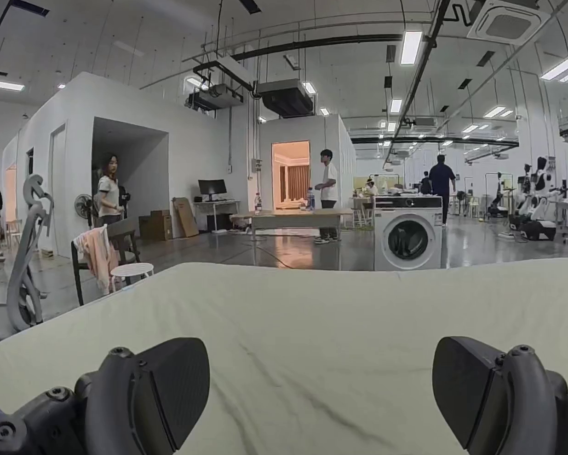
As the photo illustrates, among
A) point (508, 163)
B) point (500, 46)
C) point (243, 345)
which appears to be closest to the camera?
point (243, 345)

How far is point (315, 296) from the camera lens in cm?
76.5

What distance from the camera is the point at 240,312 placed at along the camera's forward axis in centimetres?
66.8

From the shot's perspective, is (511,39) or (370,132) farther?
(370,132)

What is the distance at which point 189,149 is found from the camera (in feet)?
19.107

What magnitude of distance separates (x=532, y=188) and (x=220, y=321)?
5.788 meters

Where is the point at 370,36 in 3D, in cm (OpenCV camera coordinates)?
(143.4, -340.5, 363.3)

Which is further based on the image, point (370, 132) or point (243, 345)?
point (370, 132)

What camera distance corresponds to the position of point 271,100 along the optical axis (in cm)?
582.1

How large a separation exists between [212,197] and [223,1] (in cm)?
460.3

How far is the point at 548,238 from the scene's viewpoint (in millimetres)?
2992

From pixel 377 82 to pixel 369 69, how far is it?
1.840ft

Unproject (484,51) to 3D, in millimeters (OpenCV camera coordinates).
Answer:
(5643, -5163, 4815)

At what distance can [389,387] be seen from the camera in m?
0.350

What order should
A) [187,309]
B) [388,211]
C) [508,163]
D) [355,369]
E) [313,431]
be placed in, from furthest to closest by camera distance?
[508,163], [388,211], [187,309], [355,369], [313,431]

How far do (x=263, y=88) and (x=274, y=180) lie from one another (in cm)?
261.8

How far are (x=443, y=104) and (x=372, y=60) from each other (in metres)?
2.914

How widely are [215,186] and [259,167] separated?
1647 mm

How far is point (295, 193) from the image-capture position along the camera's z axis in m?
7.705

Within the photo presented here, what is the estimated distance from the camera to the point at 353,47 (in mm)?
6120

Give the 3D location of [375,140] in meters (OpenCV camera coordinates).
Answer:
(2.825, -2.750, 7.563)

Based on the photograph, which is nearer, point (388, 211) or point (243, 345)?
point (243, 345)

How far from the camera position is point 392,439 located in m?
0.247
